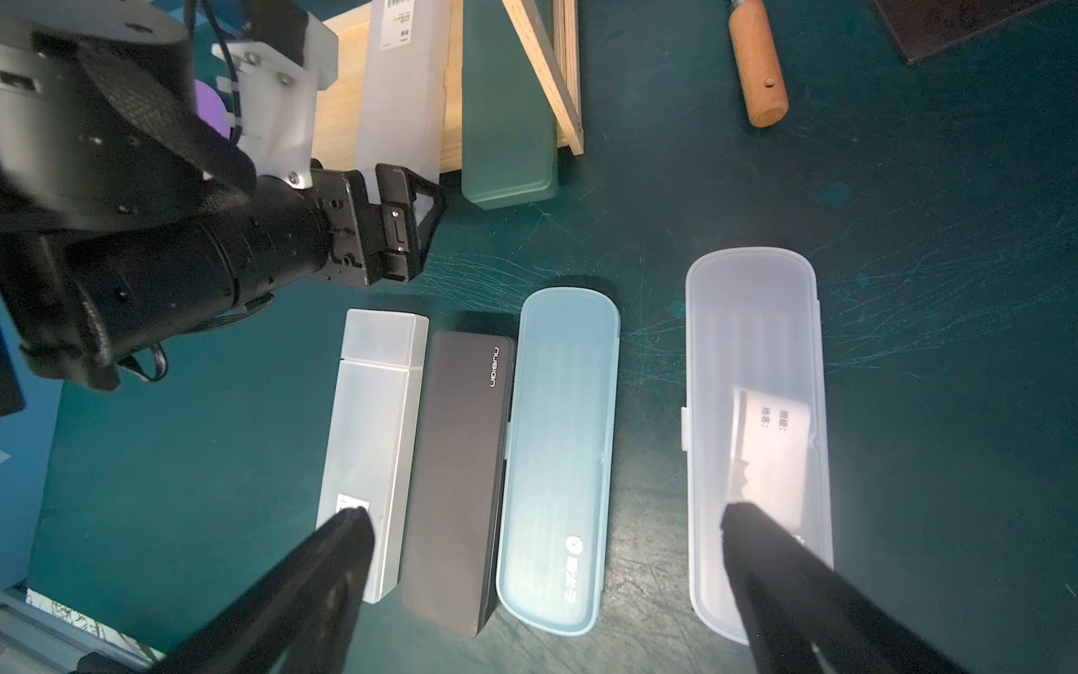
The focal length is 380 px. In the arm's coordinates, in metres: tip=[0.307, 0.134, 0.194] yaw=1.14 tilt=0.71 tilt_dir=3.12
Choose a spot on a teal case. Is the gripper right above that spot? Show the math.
Teal case: pixel (552, 553)
Spot straight below the gripper: (626, 445)
Gap right in the picture ~ -0.051 m
Gap up in the picture ~ -0.068 m
Picture right, in the arm's axes = (cos(yaw), sin(yaw)) = (cos(1.14), sin(1.14)) = (0.418, 0.909)
Picture up, in the arm's axes = (-sin(yaw), cos(yaw)) = (-0.909, 0.418)
Move = gap right * picture right + gap up * picture up = -0.051 * (0.418, 0.909) + (-0.068) * (-0.909, 0.418) = (0.040, -0.075) m
Target = tip + move = (0.307, 0.134) + (0.040, -0.075) = (0.347, 0.059) m
Length of the move = sqrt(0.040**2 + (-0.075)**2) = 0.085 m
Lined up (within 0.02 m)? 0.085 >= 0.02, so no
